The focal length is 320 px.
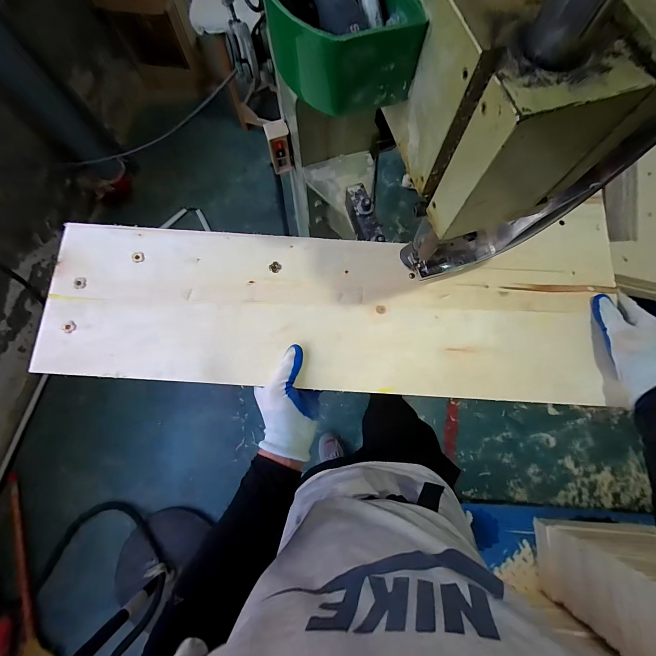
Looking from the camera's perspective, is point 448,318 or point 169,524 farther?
point 169,524

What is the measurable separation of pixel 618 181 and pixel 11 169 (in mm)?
2447

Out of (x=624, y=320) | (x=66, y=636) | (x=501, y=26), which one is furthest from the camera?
(x=66, y=636)

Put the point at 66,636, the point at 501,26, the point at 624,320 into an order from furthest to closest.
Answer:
the point at 66,636
the point at 624,320
the point at 501,26

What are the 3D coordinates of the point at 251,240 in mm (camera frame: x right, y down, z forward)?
(-113, -130, 470)

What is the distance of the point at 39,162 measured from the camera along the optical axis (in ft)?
4.01

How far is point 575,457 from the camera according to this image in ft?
4.36

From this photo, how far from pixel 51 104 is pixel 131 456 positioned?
1373mm

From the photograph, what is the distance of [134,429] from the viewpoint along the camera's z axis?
1.37m

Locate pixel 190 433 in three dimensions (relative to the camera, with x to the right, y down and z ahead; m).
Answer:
(-0.618, 0.475, 1.428)

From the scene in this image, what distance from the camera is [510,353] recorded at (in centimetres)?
45.1

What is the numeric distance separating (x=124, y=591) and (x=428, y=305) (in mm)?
1571

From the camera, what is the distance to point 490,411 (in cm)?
138.5

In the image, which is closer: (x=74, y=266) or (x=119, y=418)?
(x=74, y=266)

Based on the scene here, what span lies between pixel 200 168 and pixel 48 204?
676 millimetres

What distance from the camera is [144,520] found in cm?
123.6

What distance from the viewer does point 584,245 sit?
0.48 m

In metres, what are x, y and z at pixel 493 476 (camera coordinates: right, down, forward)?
(0.687, 0.617, 1.321)

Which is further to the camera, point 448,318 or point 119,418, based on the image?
point 119,418

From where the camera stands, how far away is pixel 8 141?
1.12 metres

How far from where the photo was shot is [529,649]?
0.22m

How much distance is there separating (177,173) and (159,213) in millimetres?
231

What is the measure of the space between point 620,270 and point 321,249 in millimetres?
1514
